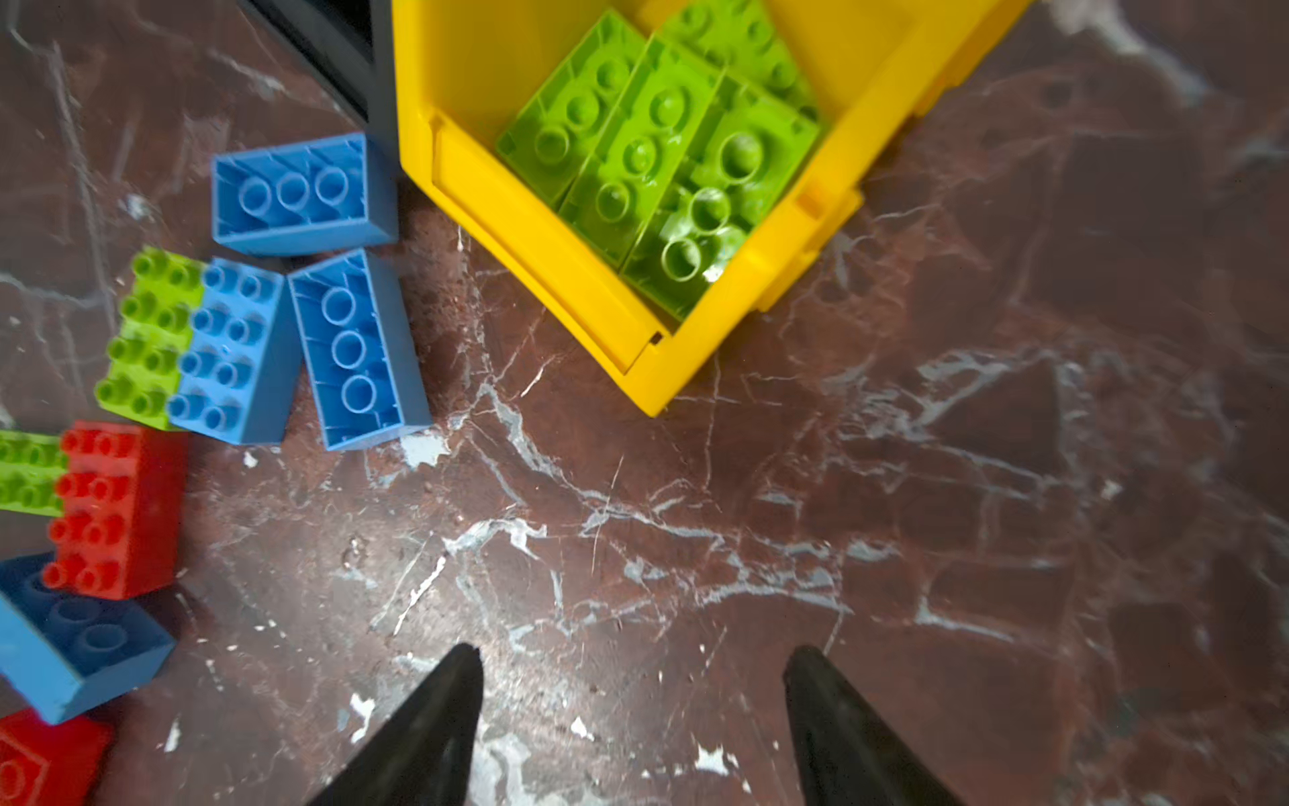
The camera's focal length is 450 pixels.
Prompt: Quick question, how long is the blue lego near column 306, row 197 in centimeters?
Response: 7 centimetres

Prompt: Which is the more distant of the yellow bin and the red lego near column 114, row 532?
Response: the red lego

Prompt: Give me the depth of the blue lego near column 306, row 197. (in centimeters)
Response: 17 centimetres

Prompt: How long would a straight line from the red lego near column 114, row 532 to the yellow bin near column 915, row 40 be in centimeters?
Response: 30 centimetres

